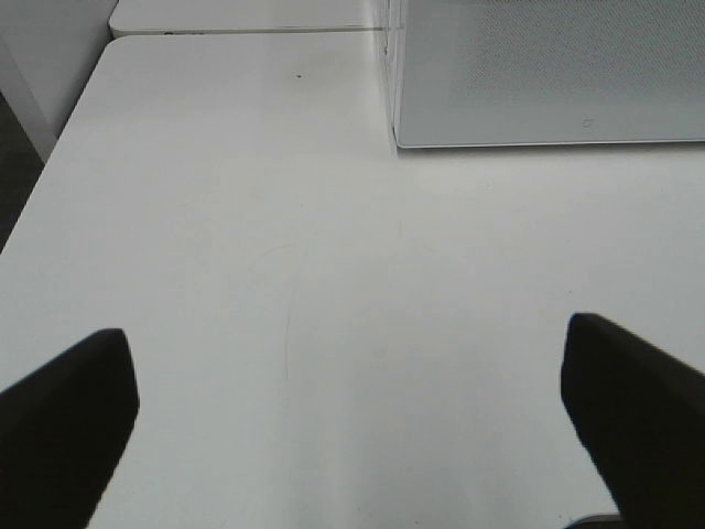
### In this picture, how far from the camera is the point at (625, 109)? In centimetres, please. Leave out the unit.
50.1

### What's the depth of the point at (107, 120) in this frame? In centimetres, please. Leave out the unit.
58.7

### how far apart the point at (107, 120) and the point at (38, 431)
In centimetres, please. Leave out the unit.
56.6

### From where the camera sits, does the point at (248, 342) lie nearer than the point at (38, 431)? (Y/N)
N.

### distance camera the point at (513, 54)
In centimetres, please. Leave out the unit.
45.6

